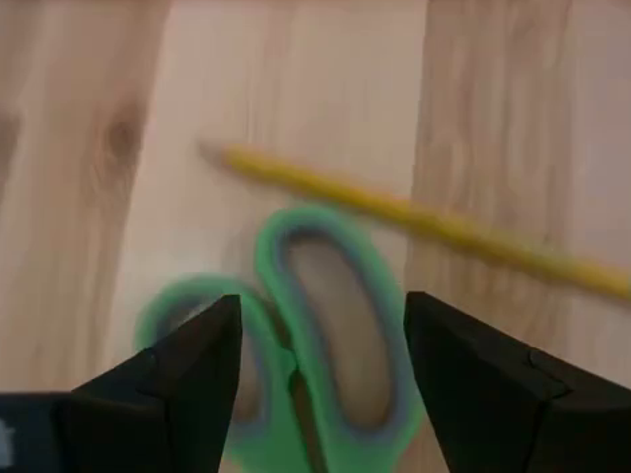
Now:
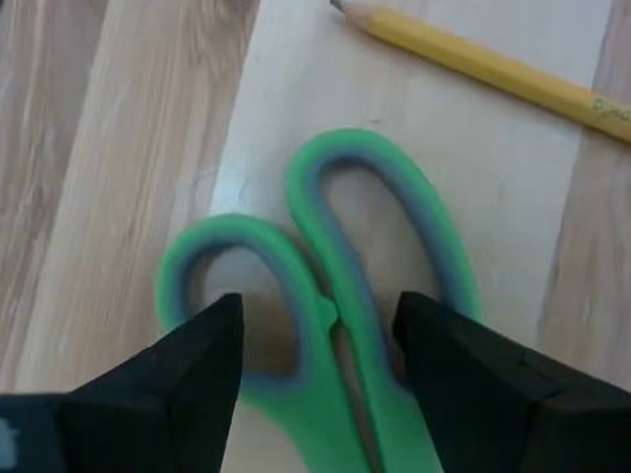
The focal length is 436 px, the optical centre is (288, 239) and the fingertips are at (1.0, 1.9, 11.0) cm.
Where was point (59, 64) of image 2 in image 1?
out of view
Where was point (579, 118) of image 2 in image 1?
[404, 223]
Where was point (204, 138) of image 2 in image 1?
[102, 255]
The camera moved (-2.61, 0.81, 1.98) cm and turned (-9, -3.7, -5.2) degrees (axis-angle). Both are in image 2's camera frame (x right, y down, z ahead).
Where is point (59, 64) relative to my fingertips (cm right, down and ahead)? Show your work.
Match in image 1: out of view, so can't triangulate
Estimated depth ≈ 11.9 cm
Right of the camera = (x - centre x) · depth / focal length = (59 - 288) · 11.9 / 436 = -6.3 cm
Down from the camera = (y - centre y) · depth / focal length = (64 - 239) · 11.9 / 436 = -4.8 cm
From the fingertips = (right, down, depth) - fingertips = (-6.3, -4.8, 11.9) - (1.0, 1.9, 11.0) = (-7.3, -6.7, 0.9) cm
If I closed now, would that point be between the fingertips? no
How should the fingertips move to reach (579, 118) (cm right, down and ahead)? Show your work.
Match in image 1: (404, 223)
Lens distortion: small
Corrected for the turn = (404, 223) rotated by (9, 3.7, 5.2) degrees = (441, 165)
Disparity in x = 441 - 579 = -138 px
Pixels from centre = 441 - 288 = 153 px
Depth = (focal length · move right - pixels from centre · move ahead) / disparity = (436 · (-2.61) - 153 · 1.98) / (-138) = (-1137.96 - 302.94) / (-138) = -1440.9 / (-138) = 10.4 cm
Right of the camera = (x - centre x) · depth / focal length = (579 - 288) · 10.4 / 436 = 6.9 cm
Down from the camera = (y - centre y) · depth / focal length = (118 - 239) · 10.4 / 436 = -2.9 cm
From the fingertips = (right, down, depth) - fingertips = (6.9, -2.9, 10.4) - (1.0, 1.9, 11.0) = (5.9, -4.8, -0.6) cm
If I closed now, would that point be between the fingertips? no
